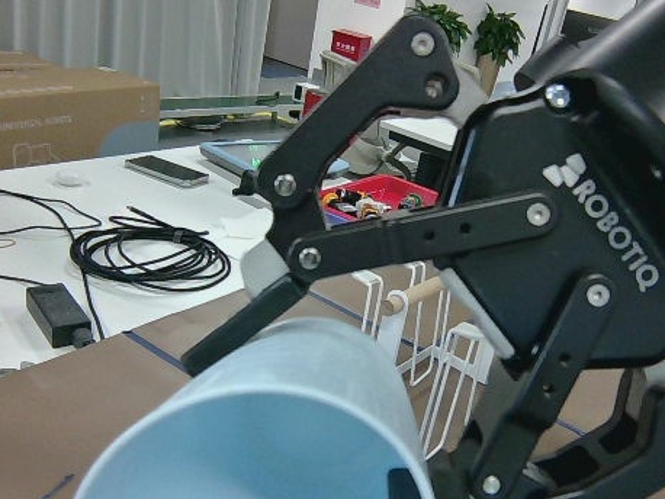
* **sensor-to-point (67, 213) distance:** 117.5 cm
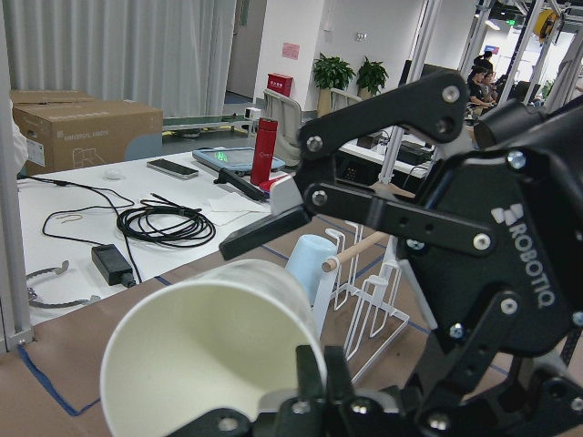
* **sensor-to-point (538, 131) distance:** 14.5 cm
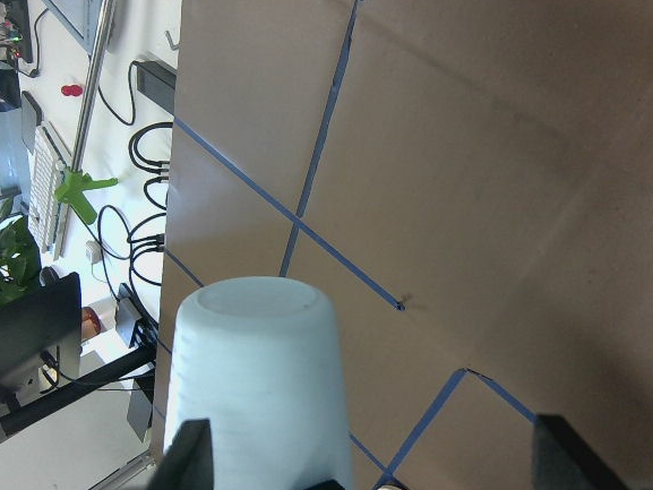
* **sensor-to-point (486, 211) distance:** 43.6 cm
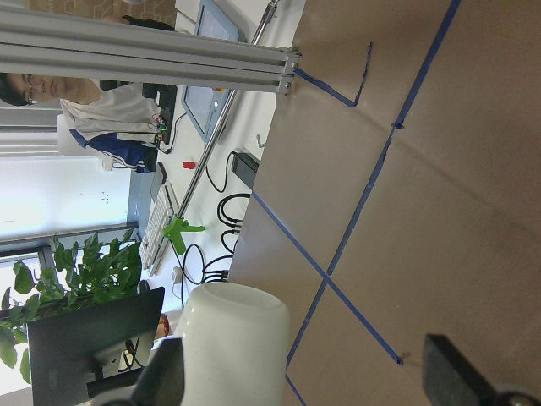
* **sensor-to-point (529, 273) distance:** 36.7 cm
